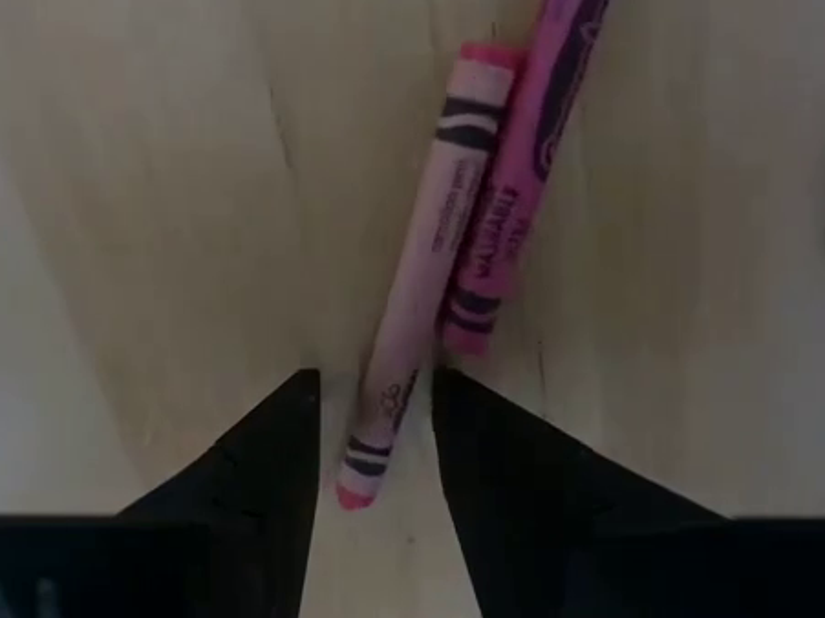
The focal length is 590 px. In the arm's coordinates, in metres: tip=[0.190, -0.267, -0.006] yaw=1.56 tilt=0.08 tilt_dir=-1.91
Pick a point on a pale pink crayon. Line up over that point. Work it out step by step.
Pale pink crayon: at (417, 293)
Spot straight below the gripper: (388, 400)
Offset right in the picture ≈ 0.005 m
Offset up in the picture ≈ 0.021 m
Picture right, in the arm's axes = (cos(yaw), sin(yaw)) = (cos(1.56), sin(1.56)) = (0.011, 1.000)
Picture up, in the arm's axes = (-sin(yaw), cos(yaw)) = (-1.000, 0.011)
Move = offset right · picture right + offset up · picture up = 0.005 · (0.011, 1.000) + 0.021 · (-1.000, 0.011) = (-0.021, 0.005) m
Goal = tip + move = (0.190, -0.267) + (-0.021, 0.005) = (0.169, -0.262) m
Length of the move = √((-0.021)² + 0.005²) = 0.022 m
Lined up to begin with (within 0.02 m)? 0.022 ≥ 0.02, so no
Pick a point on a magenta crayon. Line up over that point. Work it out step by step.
Magenta crayon: at (525, 165)
Spot straight below the gripper: (388, 400)
Offset right in the picture ≈ 0.021 m
Offset up in the picture ≈ 0.043 m
Picture right, in the arm's axes = (cos(yaw), sin(yaw)) = (cos(1.56), sin(1.56)) = (0.011, 1.000)
Picture up, in the arm's axes = (-sin(yaw), cos(yaw)) = (-1.000, 0.011)
Move = offset right · picture right + offset up · picture up = 0.021 · (0.011, 1.000) + 0.043 · (-1.000, 0.011) = (-0.043, 0.021) m
Goal = tip + move = (0.190, -0.267) + (-0.043, 0.021) = (0.147, -0.246) m
Length of the move = √((-0.043)² + 0.021²) = 0.048 m
Lined up to begin with (within 0.02 m)? 0.048 ≥ 0.02, so no
